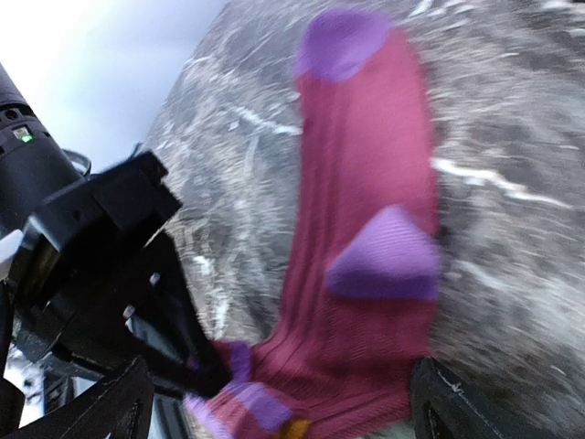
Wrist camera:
From the viewpoint of this photo, point (398, 58) is 136 mm away.
Of the pair point (369, 157) and point (162, 32), the one farther out is point (162, 32).
The straight-line distance between point (222, 121) and point (410, 208) is 210 mm.
The camera is separated from point (292, 13) by 244 mm.
Point (410, 208) is at a depth of 117 mm.
